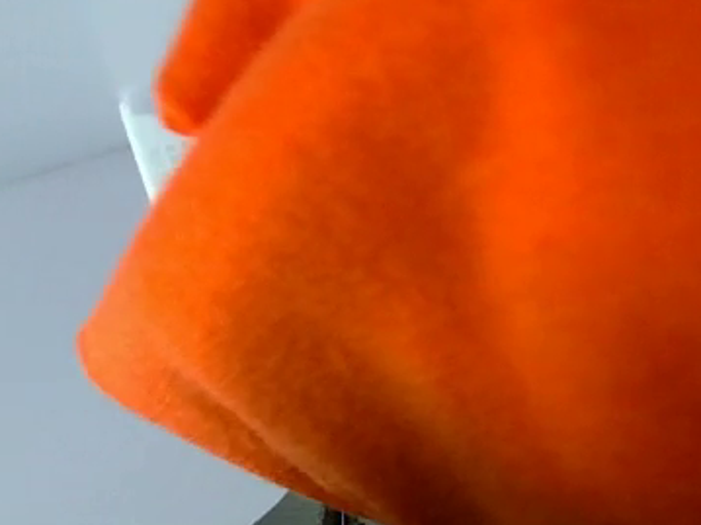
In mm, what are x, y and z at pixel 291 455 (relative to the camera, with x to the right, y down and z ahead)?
(-6, 19, 74)

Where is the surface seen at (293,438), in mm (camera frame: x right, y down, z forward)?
(-5, 17, 72)

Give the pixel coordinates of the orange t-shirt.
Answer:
(592,239)

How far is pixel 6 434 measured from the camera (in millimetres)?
931

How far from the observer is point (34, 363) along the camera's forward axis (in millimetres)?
933

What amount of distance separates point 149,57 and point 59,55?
0.291 feet

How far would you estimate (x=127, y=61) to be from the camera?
0.592 meters

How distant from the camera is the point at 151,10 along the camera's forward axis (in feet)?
1.609

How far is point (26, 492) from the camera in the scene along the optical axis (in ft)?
3.079

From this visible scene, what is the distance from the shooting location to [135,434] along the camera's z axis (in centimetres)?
95.8

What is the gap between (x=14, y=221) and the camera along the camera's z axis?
92.1cm

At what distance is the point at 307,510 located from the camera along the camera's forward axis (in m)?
0.098

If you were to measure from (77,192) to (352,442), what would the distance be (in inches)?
36.56
